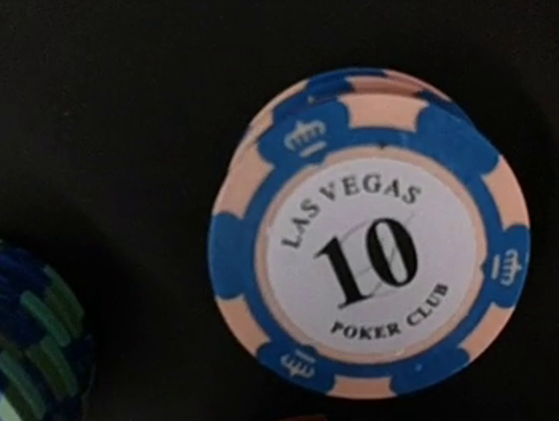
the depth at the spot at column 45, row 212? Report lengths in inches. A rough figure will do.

3 in

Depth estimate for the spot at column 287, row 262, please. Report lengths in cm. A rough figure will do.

6 cm

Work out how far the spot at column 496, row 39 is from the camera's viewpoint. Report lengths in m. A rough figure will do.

0.07 m

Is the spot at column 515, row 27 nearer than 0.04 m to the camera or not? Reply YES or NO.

NO

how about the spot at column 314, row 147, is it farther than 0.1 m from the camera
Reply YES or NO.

NO

